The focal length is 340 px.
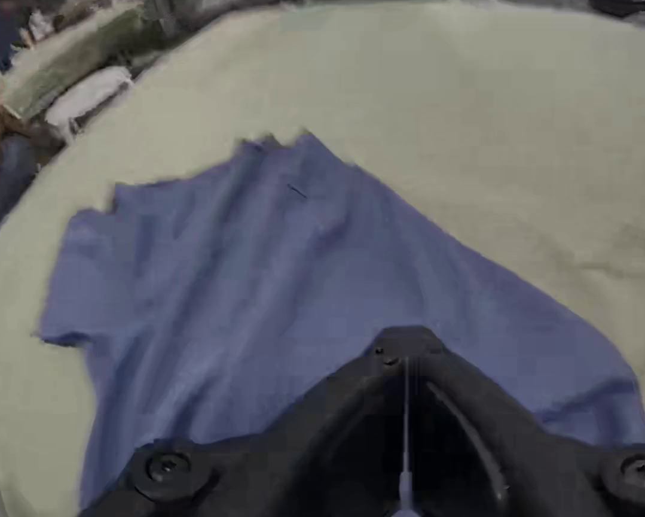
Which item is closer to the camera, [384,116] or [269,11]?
[384,116]

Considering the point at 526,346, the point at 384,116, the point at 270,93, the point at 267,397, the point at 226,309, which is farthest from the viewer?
the point at 270,93

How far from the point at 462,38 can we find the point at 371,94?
26.9 cm

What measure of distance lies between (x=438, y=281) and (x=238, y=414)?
0.546ft

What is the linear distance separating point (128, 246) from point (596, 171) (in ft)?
1.601

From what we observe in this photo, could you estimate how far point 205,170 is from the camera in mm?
376

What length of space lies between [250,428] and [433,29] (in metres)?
0.698

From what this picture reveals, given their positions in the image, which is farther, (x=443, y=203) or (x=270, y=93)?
(x=270, y=93)

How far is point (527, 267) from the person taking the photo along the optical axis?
0.231 meters

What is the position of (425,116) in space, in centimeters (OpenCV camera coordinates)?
(12.0, -16.8, 36.7)

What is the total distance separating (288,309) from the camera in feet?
0.825

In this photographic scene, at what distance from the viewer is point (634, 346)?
0.170m

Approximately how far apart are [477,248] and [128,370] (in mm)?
295

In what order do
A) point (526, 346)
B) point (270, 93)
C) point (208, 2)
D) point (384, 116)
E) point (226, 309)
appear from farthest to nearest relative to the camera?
point (208, 2) > point (270, 93) > point (384, 116) > point (226, 309) > point (526, 346)

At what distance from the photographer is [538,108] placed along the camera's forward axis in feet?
1.103

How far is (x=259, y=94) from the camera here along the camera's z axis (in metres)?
0.479

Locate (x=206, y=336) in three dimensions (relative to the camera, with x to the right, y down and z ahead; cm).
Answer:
(-8.9, 6.1, 25.3)

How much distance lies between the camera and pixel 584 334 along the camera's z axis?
0.573ft

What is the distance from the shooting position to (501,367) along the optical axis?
0.607 feet

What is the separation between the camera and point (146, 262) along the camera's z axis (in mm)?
307

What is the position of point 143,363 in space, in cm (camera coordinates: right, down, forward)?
(-14.1, 8.6, 24.4)

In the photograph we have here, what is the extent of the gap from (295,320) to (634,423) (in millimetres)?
236

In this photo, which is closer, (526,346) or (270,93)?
(526,346)
